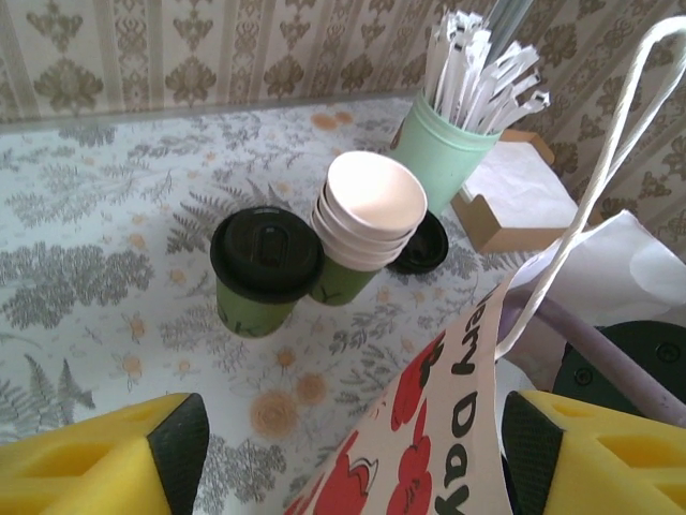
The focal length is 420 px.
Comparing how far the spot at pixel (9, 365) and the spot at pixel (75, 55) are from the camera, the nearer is the spot at pixel (9, 365).
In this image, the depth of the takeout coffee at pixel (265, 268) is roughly 29.9 cm.
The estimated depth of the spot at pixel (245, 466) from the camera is 33.5 cm.
